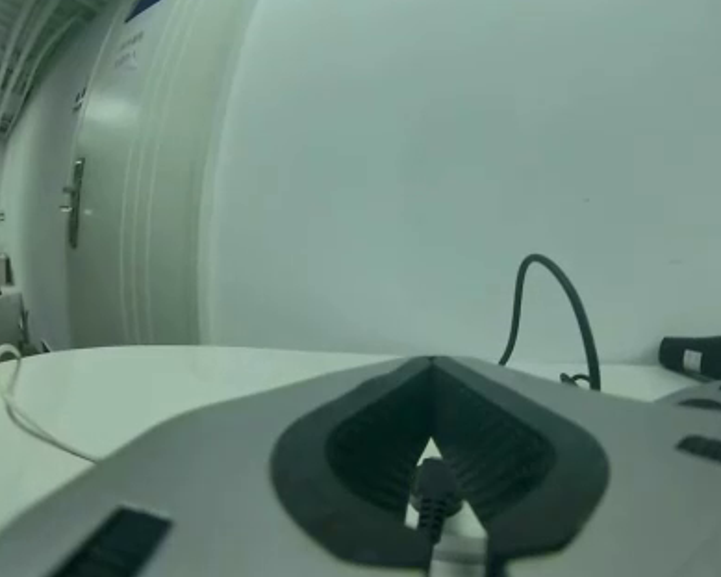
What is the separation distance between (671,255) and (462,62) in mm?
452

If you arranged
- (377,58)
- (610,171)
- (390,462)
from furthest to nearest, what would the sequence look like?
1. (377,58)
2. (610,171)
3. (390,462)

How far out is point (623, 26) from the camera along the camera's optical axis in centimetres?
18.2

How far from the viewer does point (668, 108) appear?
19.4 centimetres

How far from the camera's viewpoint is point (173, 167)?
2.096ft

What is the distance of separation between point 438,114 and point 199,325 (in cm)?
69.4

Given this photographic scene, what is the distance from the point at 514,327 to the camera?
381 mm

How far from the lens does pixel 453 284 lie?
0.409 meters

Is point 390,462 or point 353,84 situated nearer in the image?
point 390,462

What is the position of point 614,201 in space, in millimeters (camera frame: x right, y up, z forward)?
(356, 109, 278)

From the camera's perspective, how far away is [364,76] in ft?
1.275

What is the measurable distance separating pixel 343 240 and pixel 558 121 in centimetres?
38.8

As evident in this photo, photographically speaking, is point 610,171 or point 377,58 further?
point 377,58

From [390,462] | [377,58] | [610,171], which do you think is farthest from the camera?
[377,58]

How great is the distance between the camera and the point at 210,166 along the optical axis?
1.876 feet

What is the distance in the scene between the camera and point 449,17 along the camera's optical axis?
30.3 centimetres

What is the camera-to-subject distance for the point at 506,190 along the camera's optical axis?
34.2 cm

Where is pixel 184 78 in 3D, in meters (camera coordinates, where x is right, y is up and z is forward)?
(-0.504, 0.510, 0.582)

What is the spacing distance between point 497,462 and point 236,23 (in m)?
0.861

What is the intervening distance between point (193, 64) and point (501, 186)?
81.5cm

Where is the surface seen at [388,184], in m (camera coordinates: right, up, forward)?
(0.039, 0.160, 0.413)

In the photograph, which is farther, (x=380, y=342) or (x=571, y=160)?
(x=380, y=342)

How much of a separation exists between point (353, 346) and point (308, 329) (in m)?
0.090
